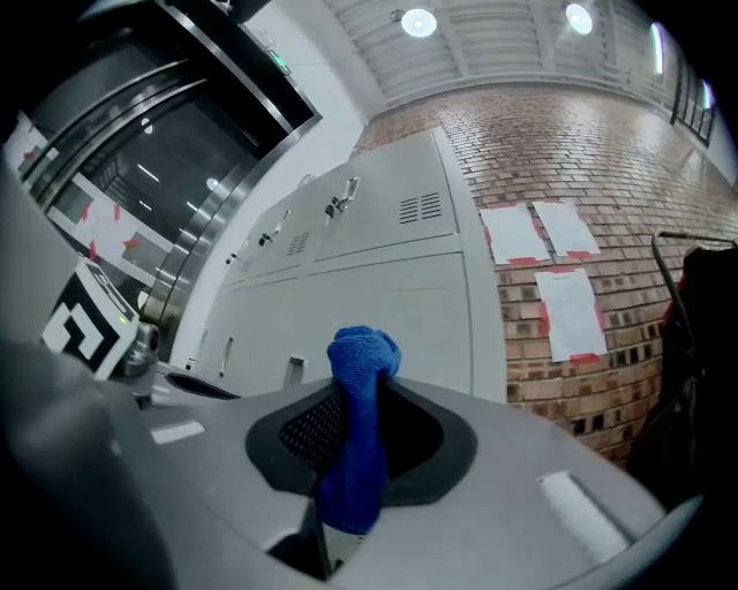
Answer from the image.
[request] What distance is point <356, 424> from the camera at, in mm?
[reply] 85
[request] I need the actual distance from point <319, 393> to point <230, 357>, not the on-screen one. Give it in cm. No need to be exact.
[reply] 43
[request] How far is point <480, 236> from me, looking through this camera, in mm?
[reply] 187
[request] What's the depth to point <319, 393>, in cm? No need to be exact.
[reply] 8
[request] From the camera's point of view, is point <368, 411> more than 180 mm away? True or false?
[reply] False
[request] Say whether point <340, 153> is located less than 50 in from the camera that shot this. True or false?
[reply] False
